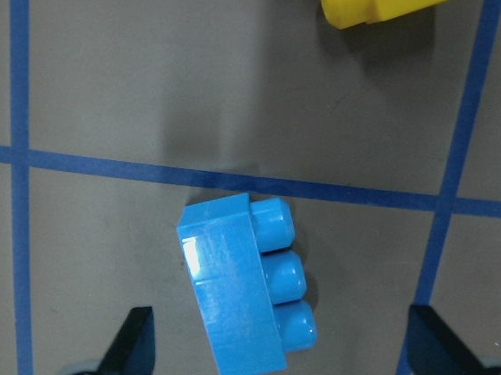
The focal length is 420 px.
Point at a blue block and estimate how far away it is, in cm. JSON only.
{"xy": [249, 290], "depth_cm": 20.8}
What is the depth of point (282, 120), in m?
0.219
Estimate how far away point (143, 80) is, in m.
0.213
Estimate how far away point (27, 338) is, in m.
0.253
